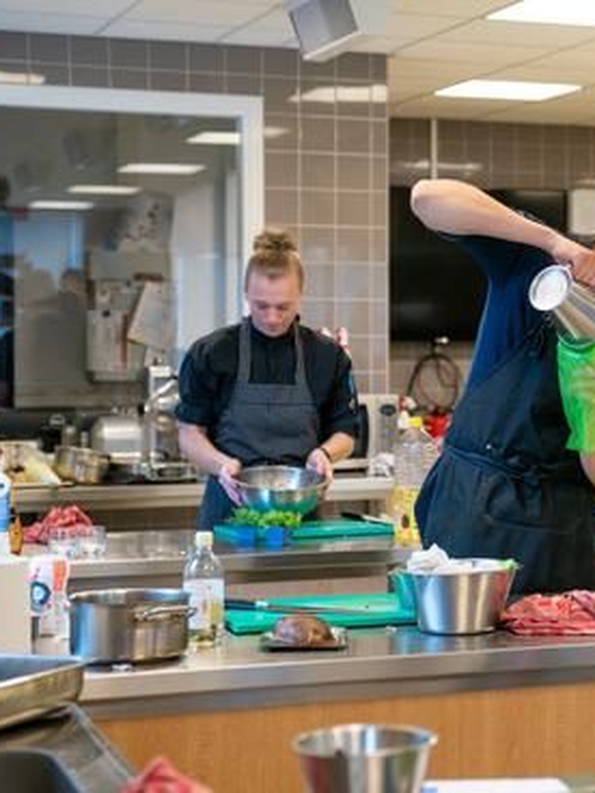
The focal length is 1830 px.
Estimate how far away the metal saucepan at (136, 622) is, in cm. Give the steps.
Edge pixels: (69, 627), (189, 625)
Actual size ≈ 21.7 cm
Size in the image = √((189 − 69)² + (627 − 625)²) = 120 px
Depth = focal length × actual size ÷ size in the image = 1830 × 21.7 ÷ 120 = 330.9 cm
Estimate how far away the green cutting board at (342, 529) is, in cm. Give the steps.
Edge pixels: (291, 531), (393, 526)
Actual size ≈ 31.0 cm
Size in the image = √((393 − 291)² + (531 − 526)²) = 102 px
Depth = focal length × actual size ÷ size in the image = 1830 × 31.0 ÷ 102 = 556.2 cm
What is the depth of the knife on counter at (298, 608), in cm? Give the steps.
Edge pixels: (223, 602), (373, 611)
Actual size ≈ 31.5 cm
Size in the image = √((373 − 223)² + (611 − 602)²) = 150 px
Depth = focal length × actual size ÷ size in the image = 1830 × 31.5 ÷ 150 = 384.3 cm
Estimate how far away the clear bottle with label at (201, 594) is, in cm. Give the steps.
Edge pixels: (203, 530), (203, 644)
Actual size ≈ 22.0 cm
Size in the image = 644 − 530 = 114 px
Depth = focal length × actual size ÷ size in the image = 1830 × 22.0 ÷ 114 = 353.2 cm
